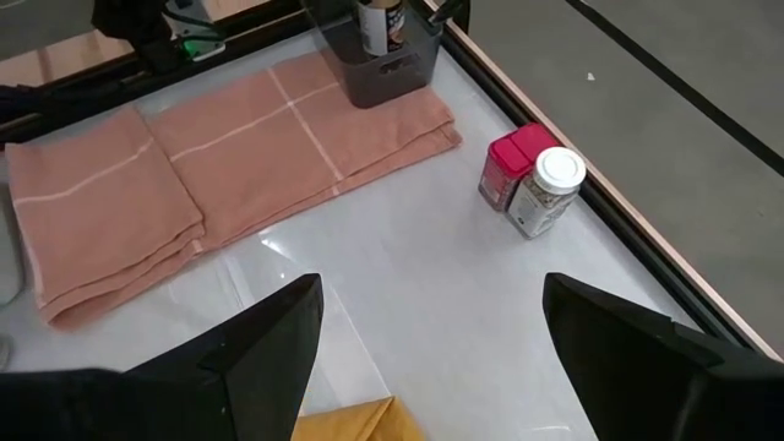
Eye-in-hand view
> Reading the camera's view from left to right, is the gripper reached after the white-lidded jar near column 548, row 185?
no
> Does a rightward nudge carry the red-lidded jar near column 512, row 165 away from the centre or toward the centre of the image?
away from the centre
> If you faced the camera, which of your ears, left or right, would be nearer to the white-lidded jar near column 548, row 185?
left
